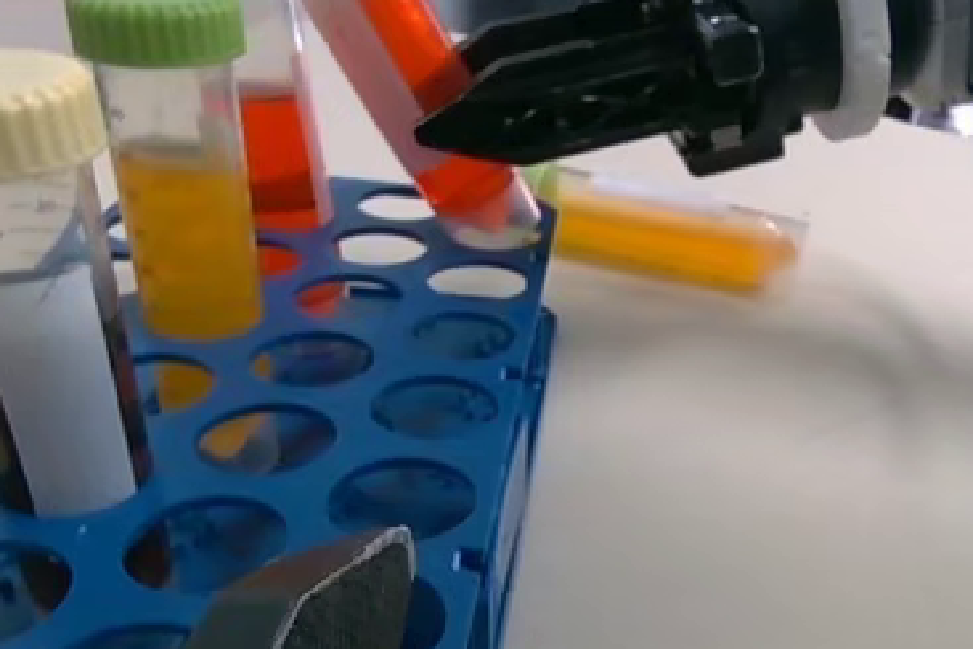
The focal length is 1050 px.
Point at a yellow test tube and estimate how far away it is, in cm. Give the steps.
Pixel: (645, 229)
Opposite edges: (652, 275), (669, 190)
Size in pixels = sqrt((669 - 652)^2 + (275 - 190)^2) = 87 px
True size ≈ 3.5 cm
Distance = focal length * true size / size in pixels = 1050 * 3.5 / 87 = 42.2 cm
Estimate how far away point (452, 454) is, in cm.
22.2
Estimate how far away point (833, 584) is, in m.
0.27
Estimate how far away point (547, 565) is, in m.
0.27
